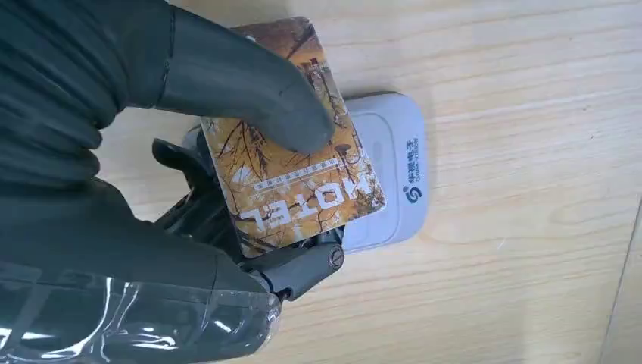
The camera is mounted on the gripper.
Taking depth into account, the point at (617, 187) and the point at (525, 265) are three inches apart.
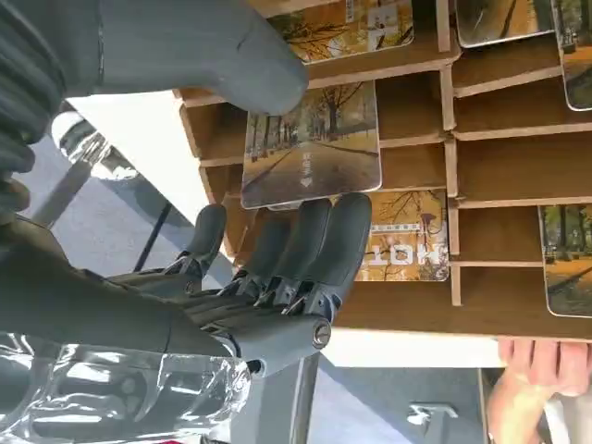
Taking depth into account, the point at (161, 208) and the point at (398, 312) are sixty-two inches apart.
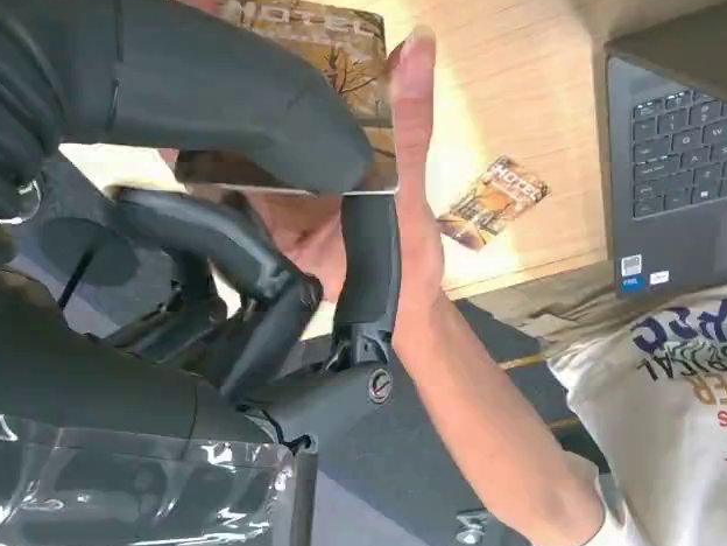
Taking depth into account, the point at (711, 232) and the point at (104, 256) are fifty-eight inches apart.
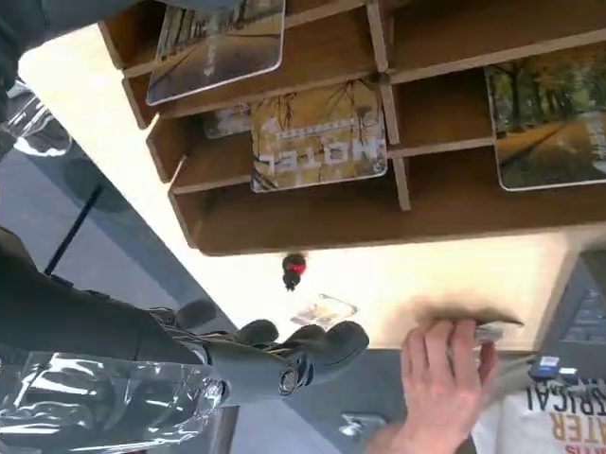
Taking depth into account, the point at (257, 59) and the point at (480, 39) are three inches apart.
